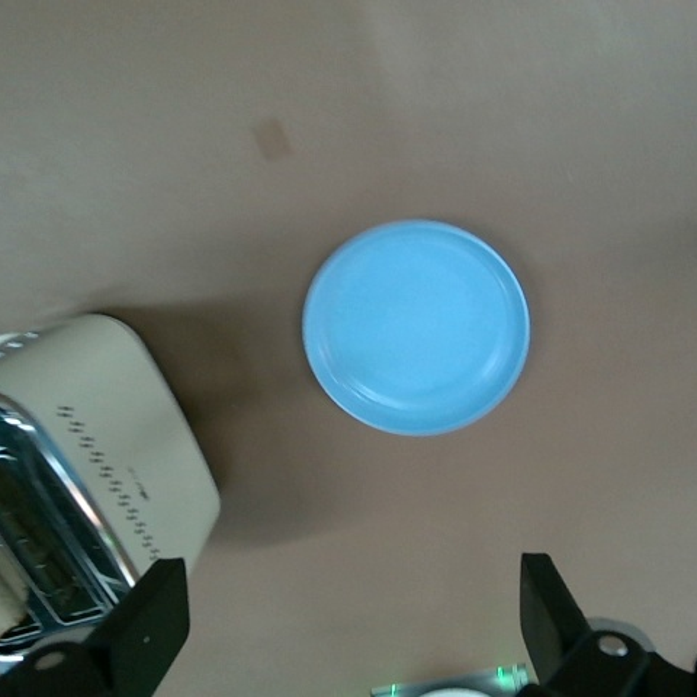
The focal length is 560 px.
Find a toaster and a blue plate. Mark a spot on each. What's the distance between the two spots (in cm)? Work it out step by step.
Toaster: pixel (61, 446), depth ≈ 37.8 cm
Blue plate: pixel (416, 327), depth ≈ 51.3 cm
Difference in the image plane ≈ 26.0 cm
Depth difference = 51.3 − 37.8 = 13.5 cm
Total distance = √(difference in the image plane² + depth difference²) = √(26.0² + 13.5²) = 29.3 cm
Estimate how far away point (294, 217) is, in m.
0.484
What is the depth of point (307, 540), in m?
0.613
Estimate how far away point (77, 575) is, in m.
0.409
